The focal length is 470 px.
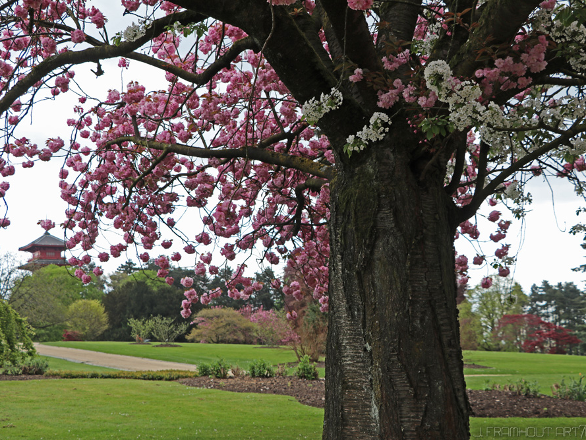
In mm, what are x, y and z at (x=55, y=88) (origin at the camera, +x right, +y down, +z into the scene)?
(-3165, -1749, 6207)

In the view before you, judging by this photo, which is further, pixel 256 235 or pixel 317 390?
pixel 317 390

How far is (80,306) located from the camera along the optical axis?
112 ft

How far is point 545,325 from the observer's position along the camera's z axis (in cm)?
3136

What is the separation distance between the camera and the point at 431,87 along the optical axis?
108 inches

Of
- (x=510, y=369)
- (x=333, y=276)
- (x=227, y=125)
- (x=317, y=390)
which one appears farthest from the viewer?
(x=510, y=369)

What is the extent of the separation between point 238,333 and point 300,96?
31588 millimetres

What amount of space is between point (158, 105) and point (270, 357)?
1725cm

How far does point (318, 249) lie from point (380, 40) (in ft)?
13.1

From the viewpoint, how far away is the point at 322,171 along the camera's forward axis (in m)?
4.90

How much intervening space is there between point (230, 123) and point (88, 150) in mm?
2718

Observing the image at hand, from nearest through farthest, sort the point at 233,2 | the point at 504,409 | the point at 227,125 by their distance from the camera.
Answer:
the point at 233,2 → the point at 227,125 → the point at 504,409

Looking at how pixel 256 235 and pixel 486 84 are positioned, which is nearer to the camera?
pixel 486 84

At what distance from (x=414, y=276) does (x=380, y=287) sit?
0.86 feet

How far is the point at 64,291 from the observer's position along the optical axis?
118ft

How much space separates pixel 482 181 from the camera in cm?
390

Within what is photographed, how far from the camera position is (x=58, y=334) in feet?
104

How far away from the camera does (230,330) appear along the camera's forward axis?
33125mm

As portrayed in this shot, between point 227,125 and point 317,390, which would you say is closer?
point 227,125

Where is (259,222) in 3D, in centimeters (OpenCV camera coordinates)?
(-55, 4, 761)

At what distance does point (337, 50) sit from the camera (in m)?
3.97

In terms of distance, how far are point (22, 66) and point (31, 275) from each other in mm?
29247

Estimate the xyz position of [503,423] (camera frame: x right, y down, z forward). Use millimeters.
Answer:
(3315, 3192, 7425)
